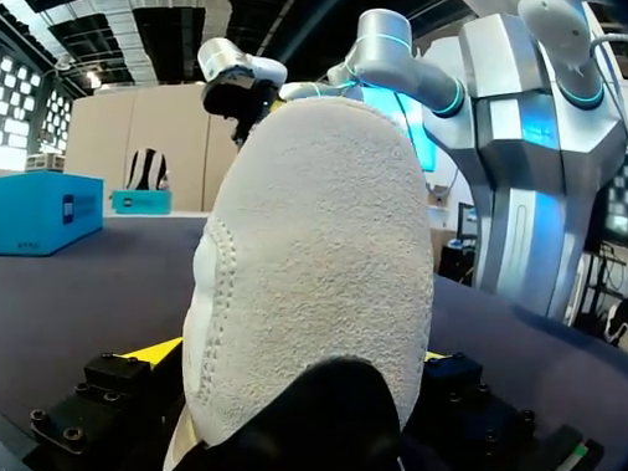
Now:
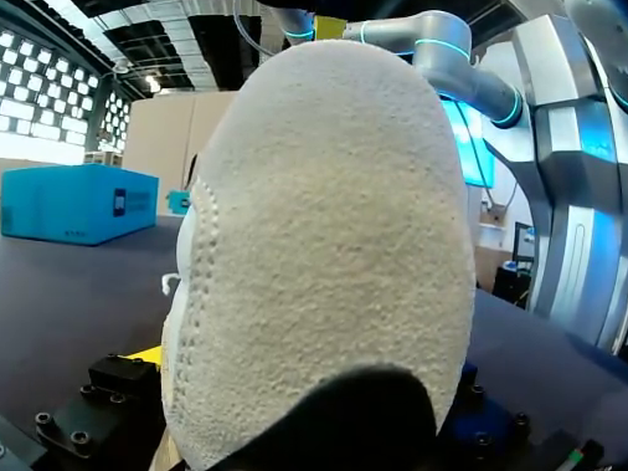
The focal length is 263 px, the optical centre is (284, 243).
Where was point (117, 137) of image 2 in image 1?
[58, 137]
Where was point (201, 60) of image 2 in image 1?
[143, 53]
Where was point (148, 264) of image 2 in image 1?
[103, 271]
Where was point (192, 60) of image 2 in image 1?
[134, 53]
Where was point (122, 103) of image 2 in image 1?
[63, 102]
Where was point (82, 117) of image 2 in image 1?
[24, 118]
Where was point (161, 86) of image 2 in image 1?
[102, 81]
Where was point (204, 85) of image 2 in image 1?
[144, 79]
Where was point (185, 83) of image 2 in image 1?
[126, 78]
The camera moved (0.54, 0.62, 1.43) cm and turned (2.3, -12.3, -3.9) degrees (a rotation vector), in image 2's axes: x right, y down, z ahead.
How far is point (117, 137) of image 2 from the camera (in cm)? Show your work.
Same point in image 1: (58, 137)
Lens distortion: too large to triangulate
Depth ≈ 467.3 cm
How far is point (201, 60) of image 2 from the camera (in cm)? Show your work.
Same point in image 1: (143, 53)
Lens distortion: too large to triangulate
Depth ≈ 410.6 cm
